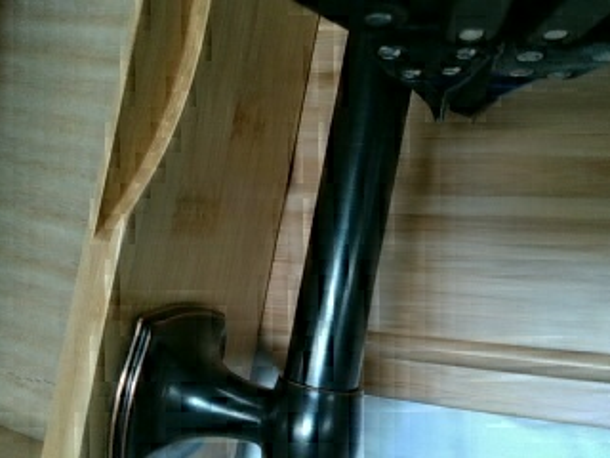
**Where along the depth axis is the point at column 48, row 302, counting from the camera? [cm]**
29.2 cm from the camera.

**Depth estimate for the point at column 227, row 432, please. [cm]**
Estimated at 16.5 cm.

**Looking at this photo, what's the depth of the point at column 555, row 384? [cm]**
I'd say 20.3 cm.

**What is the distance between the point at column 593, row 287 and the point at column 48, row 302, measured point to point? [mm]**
approx 242 mm

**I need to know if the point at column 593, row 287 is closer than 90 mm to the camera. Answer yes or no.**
No

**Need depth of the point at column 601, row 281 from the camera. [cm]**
20.0 cm, roughly.

